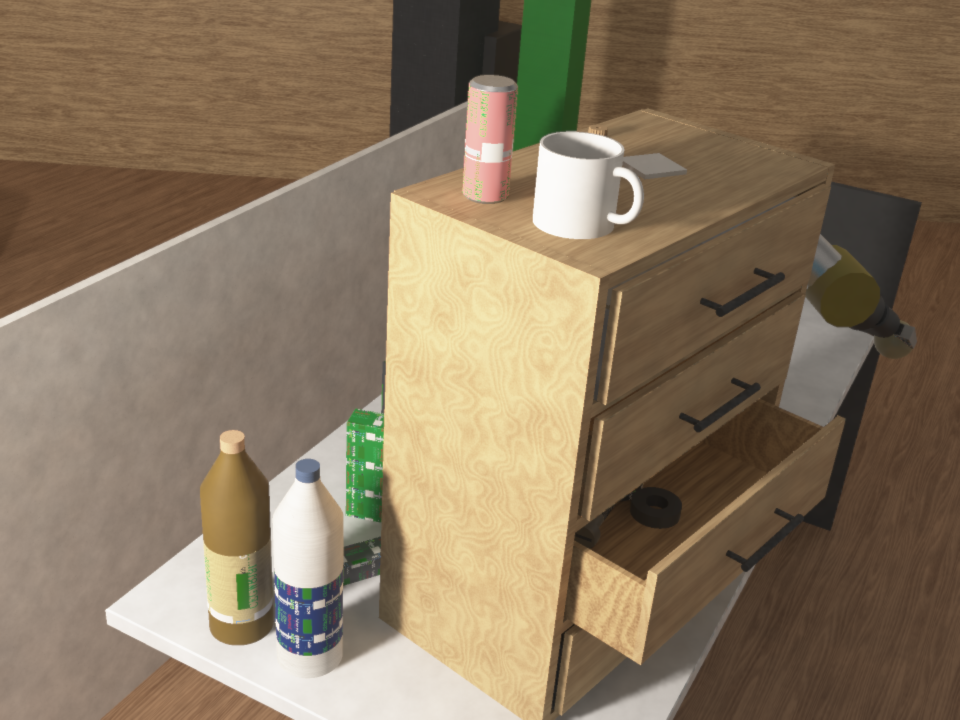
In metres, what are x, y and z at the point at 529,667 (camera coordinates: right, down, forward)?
(0.062, 0.383, 1.408)

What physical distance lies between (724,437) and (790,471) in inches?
9.44

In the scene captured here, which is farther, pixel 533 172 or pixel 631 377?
pixel 533 172

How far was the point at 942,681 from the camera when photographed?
2408 millimetres

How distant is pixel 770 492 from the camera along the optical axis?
143.3cm

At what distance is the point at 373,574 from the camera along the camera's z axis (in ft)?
5.482

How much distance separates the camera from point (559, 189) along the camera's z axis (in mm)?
1184

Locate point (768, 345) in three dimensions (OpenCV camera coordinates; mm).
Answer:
(383, -19, 1502)

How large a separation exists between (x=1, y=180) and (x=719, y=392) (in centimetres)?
381.9

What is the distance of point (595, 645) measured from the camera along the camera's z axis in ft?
4.717

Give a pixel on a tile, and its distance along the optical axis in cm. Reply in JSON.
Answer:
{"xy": [653, 166], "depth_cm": 140.3}

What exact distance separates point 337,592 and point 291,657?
115 mm

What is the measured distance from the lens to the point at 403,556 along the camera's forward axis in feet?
4.950

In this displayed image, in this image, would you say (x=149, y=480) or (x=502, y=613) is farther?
(x=149, y=480)

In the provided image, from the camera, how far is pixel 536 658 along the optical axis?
4.570 ft

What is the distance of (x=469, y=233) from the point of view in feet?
4.010

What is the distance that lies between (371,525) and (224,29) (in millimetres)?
3142

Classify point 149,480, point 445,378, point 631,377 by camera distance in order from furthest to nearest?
point 149,480 → point 445,378 → point 631,377
